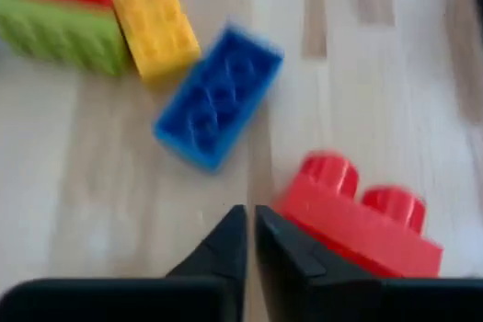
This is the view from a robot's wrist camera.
**Question:** Would the gripper have to move left or right to meet the blue brick @ column 207, row 115? Answer in a sentence.
**Answer:** Relative to the gripper, the blue brick @ column 207, row 115 is on the left.

**Question:** Would the gripper have to move left or right to meet the yellow brick @ column 160, row 36? Answer in a sentence.
**Answer:** Relative to the gripper, the yellow brick @ column 160, row 36 is on the left.

**Question:** Vertically, in the tool's frame, how far is it from the tool tip's line to the blue brick @ column 207, row 115? Round it. Answer in a sentence.
**Answer:** According to the wrist camera, the blue brick @ column 207, row 115 sits relative to the claw's center line at 3 cm up.

**Question:** With 14 cm more along my pointing direction, would I still be short of the yellow brick @ column 160, row 36? True or false?
**Answer:** False

**Question:** Would the blue brick @ column 207, row 115 remain out ahead of the end effector after it moves 5.7 cm forward? True or false?
**Answer:** False

**Question:** Looking through the gripper camera, what's the vertical distance between the gripper's aim line and the yellow brick @ column 160, row 36? Round it. Answer in a sentence.
**Answer:** The gripper's vertical error to the yellow brick @ column 160, row 36, expressed in its own frame, is 7 cm up.

